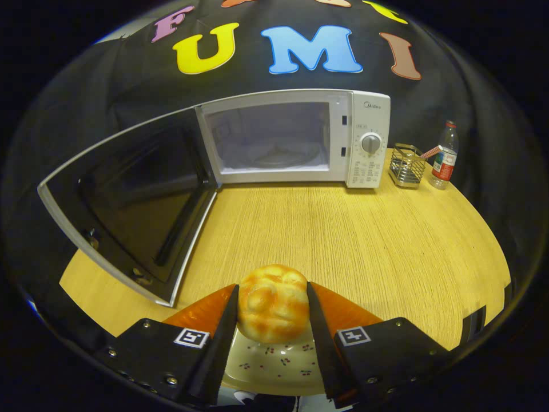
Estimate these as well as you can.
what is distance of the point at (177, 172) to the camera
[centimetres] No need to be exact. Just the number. 28
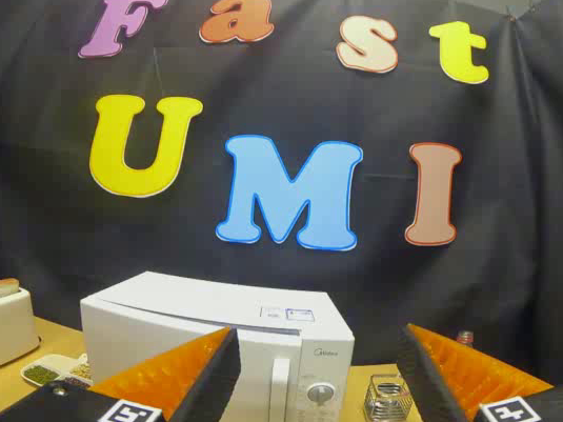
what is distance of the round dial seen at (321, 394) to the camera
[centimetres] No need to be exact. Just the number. 41
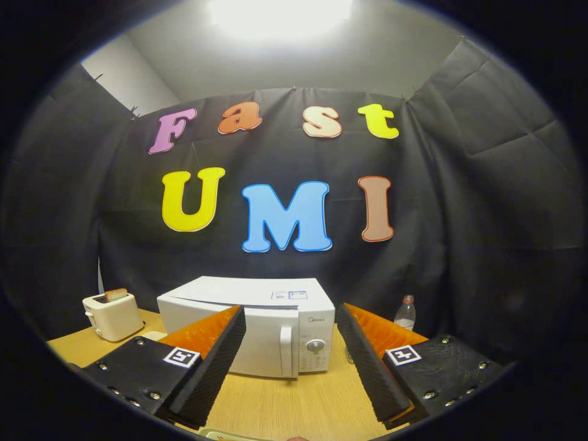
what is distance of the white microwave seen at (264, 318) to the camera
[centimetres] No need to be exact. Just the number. 32
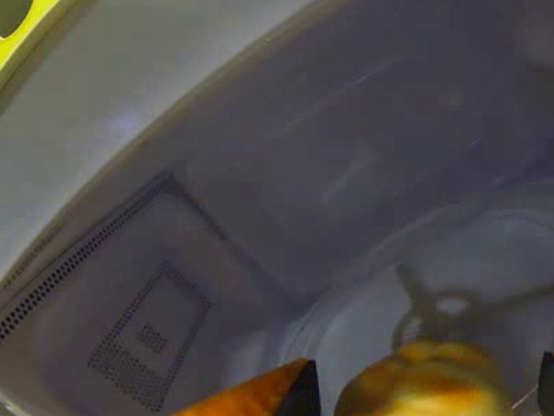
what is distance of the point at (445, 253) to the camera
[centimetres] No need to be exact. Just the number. 27
